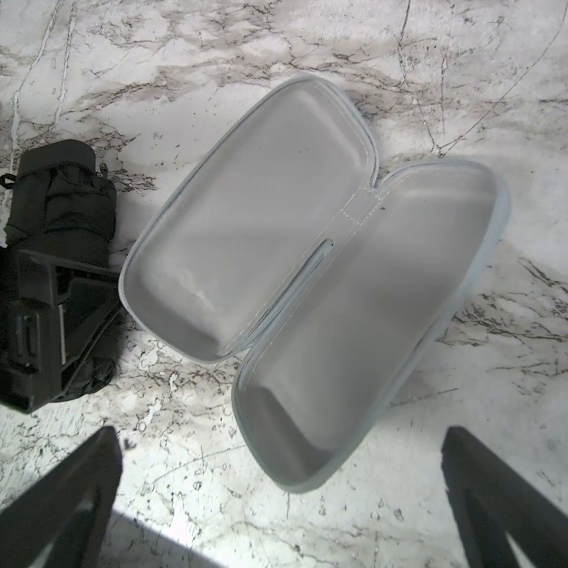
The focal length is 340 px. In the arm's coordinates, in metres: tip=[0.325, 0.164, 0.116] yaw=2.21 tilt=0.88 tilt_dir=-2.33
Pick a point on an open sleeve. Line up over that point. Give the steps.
Open sleeve: pixel (310, 258)
Spot straight below the gripper: (322, 430)
Gap right in the picture ≈ -0.003 m
Gap up in the picture ≈ 0.093 m
Picture right, in the arm's axes = (cos(yaw), sin(yaw)) = (cos(2.21), sin(2.21)) = (-0.597, 0.803)
Picture up, in the arm's axes = (-sin(yaw), cos(yaw)) = (-0.803, -0.597)
Move = gap right * picture right + gap up * picture up = -0.003 * (-0.597, 0.803) + 0.093 * (-0.803, -0.597) = (-0.073, -0.058) m
Goal = tip + move = (0.325, 0.164) + (-0.073, -0.058) = (0.252, 0.106) m
Distance to move = sqrt((-0.073)^2 + (-0.058)^2) = 0.093 m
Lined up before moving (within 0.02 m)? 0.093 >= 0.02, so no
